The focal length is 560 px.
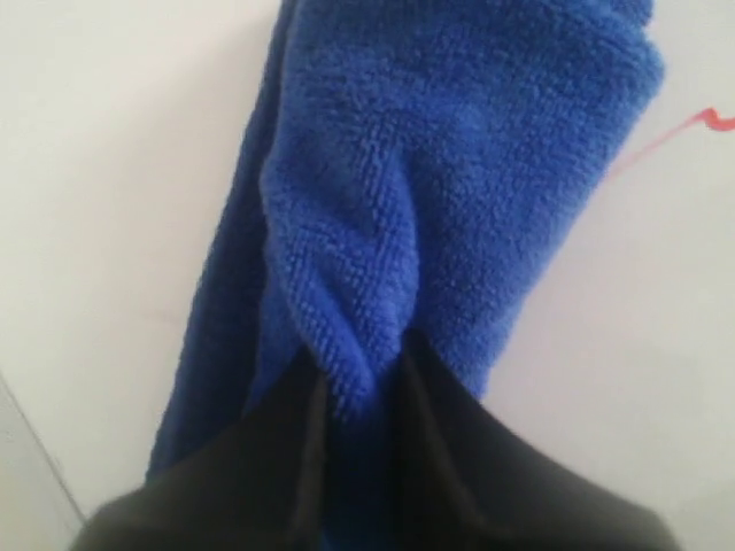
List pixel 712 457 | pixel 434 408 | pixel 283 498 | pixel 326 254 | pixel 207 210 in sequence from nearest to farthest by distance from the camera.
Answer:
pixel 283 498, pixel 434 408, pixel 326 254, pixel 712 457, pixel 207 210

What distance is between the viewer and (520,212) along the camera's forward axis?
4.64 inches

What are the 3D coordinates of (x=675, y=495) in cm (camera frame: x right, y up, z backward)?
(7.3, -5.8, -13.4)

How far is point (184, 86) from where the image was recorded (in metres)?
0.15

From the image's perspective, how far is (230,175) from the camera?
0.15m

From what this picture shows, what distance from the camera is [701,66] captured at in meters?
0.13

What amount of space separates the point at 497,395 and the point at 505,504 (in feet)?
0.28

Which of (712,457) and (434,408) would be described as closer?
(434,408)

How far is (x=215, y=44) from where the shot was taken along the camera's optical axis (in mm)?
152

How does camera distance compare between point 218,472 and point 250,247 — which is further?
point 250,247

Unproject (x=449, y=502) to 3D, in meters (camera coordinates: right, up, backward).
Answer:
(0.010, -0.029, -0.064)

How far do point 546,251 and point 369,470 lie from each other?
0.06m

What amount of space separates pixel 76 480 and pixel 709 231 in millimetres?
186

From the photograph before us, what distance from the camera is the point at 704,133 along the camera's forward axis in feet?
0.42

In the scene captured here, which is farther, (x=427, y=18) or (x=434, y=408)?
(x=427, y=18)

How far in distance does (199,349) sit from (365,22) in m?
0.09

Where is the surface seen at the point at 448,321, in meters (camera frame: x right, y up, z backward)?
(0.018, -0.015, -0.119)

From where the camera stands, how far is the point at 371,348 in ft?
0.35

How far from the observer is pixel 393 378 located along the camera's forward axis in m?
0.11

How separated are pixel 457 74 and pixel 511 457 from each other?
0.253ft

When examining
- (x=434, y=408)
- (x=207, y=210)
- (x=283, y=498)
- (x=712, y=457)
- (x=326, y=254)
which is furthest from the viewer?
(x=207, y=210)

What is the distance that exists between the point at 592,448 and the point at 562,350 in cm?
2.5

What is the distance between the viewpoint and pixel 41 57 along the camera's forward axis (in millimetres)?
164
